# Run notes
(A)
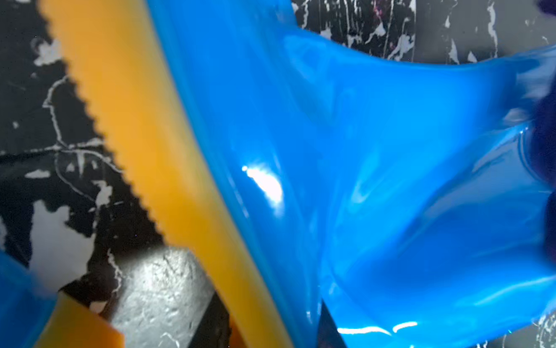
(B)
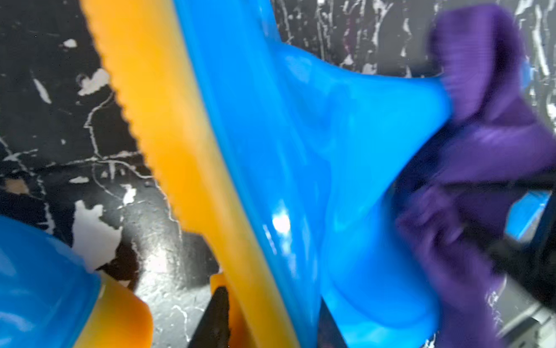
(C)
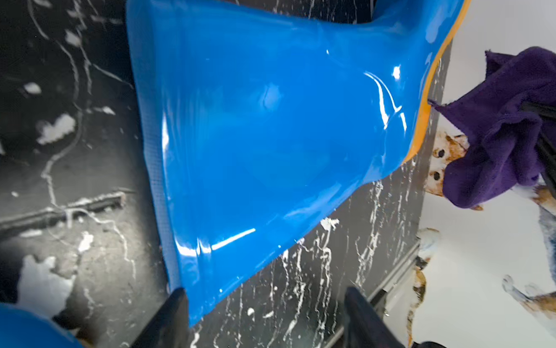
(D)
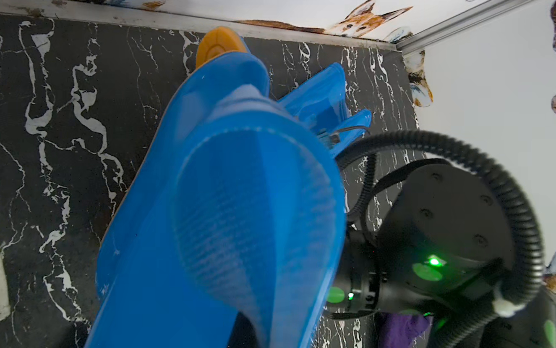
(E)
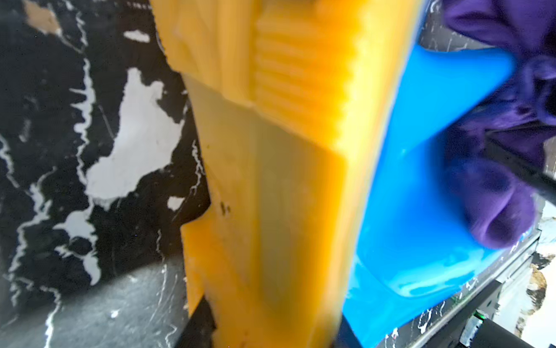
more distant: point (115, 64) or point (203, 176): Point (203, 176).
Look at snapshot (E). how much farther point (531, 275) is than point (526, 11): 441 millimeters.
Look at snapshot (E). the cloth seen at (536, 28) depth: 130 millimeters.
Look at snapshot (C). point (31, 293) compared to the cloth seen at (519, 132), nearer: Point (31, 293).
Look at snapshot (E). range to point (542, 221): 536 millimeters.
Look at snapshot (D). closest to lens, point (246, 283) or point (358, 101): Point (246, 283).
